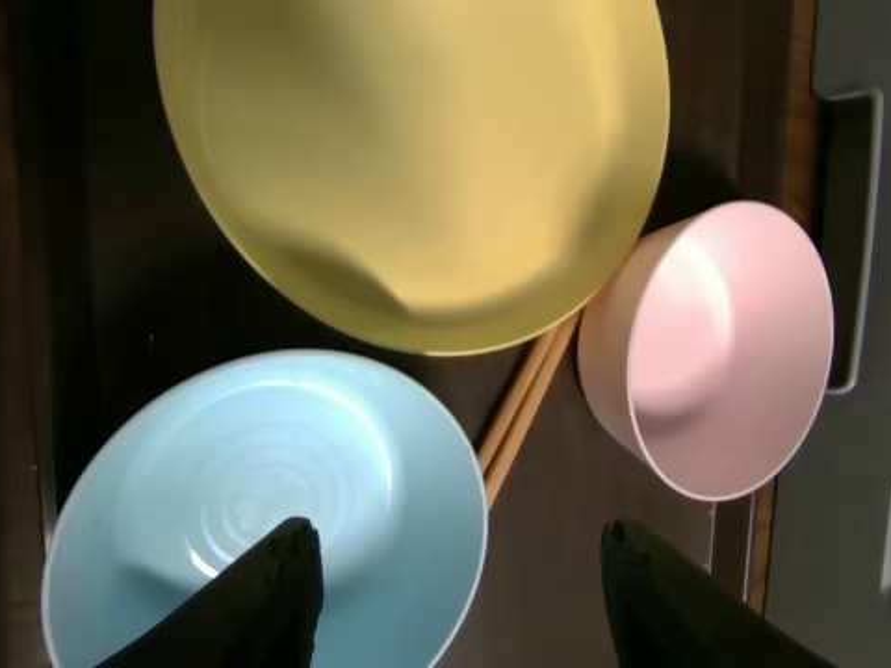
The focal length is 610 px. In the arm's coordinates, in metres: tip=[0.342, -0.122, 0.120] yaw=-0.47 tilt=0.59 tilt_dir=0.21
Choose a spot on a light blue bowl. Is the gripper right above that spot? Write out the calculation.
Light blue bowl: pixel (301, 433)
Where the gripper would land: (287, 403)
Error right in the picture ≈ 0.005 m
Error up in the picture ≈ -0.011 m
Picture right, in the arm's axes = (cos(yaw), sin(yaw)) = (cos(-0.47), sin(-0.47)) = (0.892, -0.453)
Picture up, in the arm's axes = (-sin(yaw), cos(yaw)) = (0.453, 0.892)
Move = error right * picture right + error up * picture up = 0.005 * (0.892, -0.453) + (-0.011) * (0.453, 0.892) = (-0.001, -0.012) m
Target = tip + move = (0.342, -0.122) + (-0.001, -0.012) = (0.341, -0.134) m
Length of the move = sqrt((-0.001)^2 + (-0.012)^2) = 0.012 m
Lined up (within 0.02 m)? 0.012 < 0.02, so yes
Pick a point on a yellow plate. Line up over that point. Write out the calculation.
Yellow plate: pixel (422, 138)
Where the gripper would land: (287, 403)
Error right in the picture ≈ 0.049 m
Error up in the picture ≈ 0.092 m
Picture right, in the arm's axes = (cos(yaw), sin(yaw)) = (cos(-0.47), sin(-0.47)) = (0.892, -0.453)
Picture up, in the arm's axes = (-sin(yaw), cos(yaw)) = (0.453, 0.892)
Move = error right * picture right + error up * picture up = 0.049 * (0.892, -0.453) + 0.092 * (0.453, 0.892) = (0.085, 0.060) m
Target = tip + move = (0.342, -0.122) + (0.085, 0.060) = (0.427, -0.062) m
Length of the move = sqrt(0.085^2 + 0.060^2) = 0.104 m
Lined up before moving (within 0.02 m)? 0.104 >= 0.02, so no
